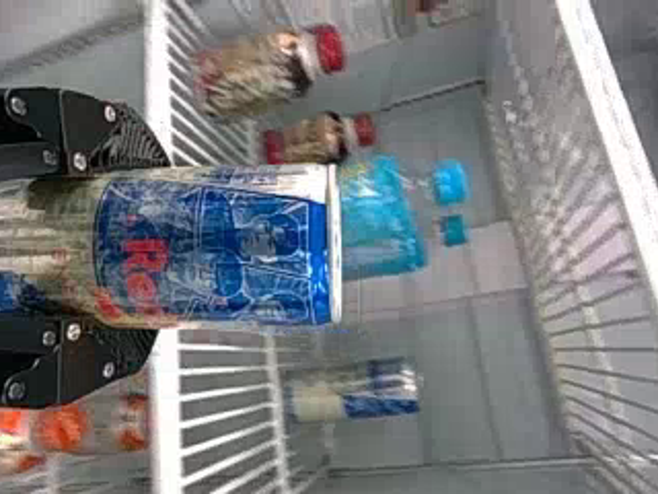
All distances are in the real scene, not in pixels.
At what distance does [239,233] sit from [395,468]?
0.49 metres

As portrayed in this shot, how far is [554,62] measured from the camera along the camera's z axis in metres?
0.33

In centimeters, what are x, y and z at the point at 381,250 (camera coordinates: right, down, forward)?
(5.0, 0.3, 43.6)

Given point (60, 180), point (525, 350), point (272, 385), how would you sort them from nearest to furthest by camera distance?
1. point (60, 180)
2. point (272, 385)
3. point (525, 350)

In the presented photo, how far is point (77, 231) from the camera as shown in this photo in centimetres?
12.9

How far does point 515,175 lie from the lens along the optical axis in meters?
0.54

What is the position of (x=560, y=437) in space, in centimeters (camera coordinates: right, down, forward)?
(25.7, 21.2, 50.8)

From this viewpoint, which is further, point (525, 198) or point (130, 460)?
point (130, 460)

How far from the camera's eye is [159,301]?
0.428 feet

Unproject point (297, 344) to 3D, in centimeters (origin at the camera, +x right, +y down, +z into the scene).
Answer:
(-4.0, 12.1, 55.5)

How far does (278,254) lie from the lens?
0.419ft

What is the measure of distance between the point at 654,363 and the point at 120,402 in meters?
0.59

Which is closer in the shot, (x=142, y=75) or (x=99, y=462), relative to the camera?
(x=142, y=75)

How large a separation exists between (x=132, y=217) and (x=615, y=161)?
23.1cm

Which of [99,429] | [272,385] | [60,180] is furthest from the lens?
[99,429]

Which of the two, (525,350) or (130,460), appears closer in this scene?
(525,350)

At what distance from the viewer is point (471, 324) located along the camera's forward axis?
561mm

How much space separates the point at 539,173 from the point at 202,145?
30.9 cm

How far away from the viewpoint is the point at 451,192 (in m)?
0.33

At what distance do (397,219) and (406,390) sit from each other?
168 mm

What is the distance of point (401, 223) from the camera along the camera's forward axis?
32.5 cm

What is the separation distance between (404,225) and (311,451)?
33.5 centimetres

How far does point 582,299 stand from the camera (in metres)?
0.37
